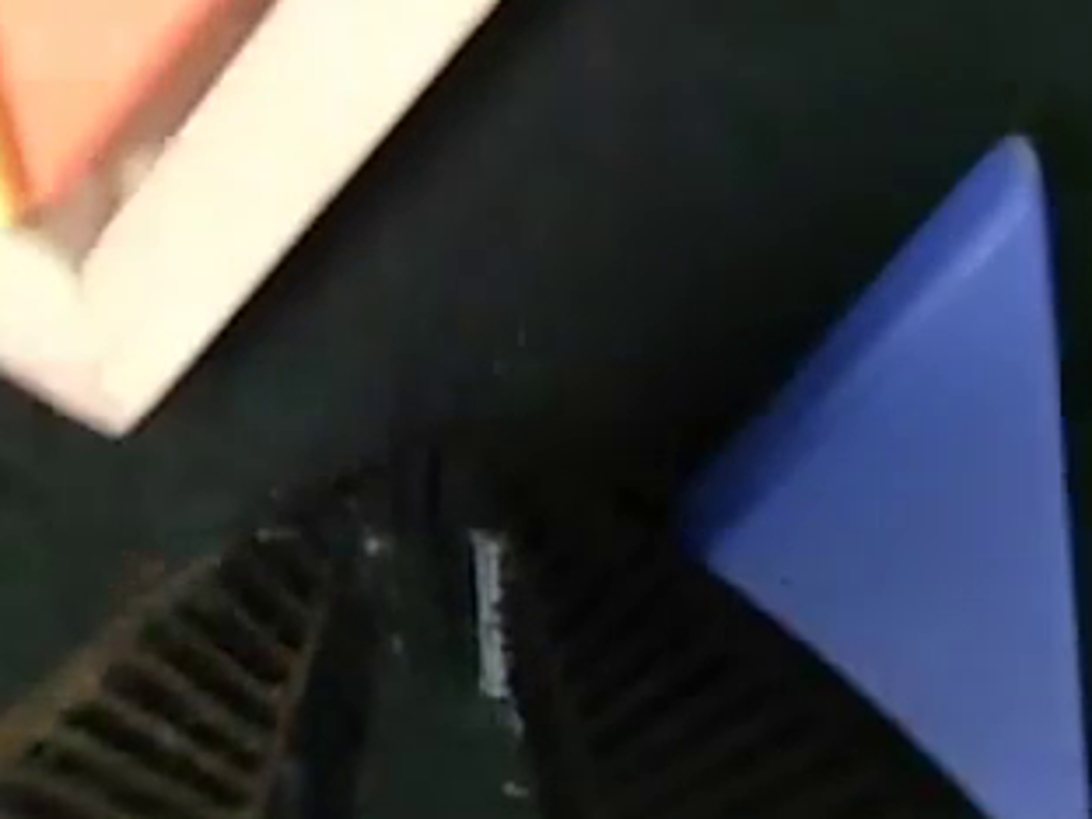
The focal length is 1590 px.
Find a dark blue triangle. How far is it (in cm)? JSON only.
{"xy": [925, 481], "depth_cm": 11.2}
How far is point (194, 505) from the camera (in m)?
0.123
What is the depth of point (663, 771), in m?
0.092
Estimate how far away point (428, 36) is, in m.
0.095
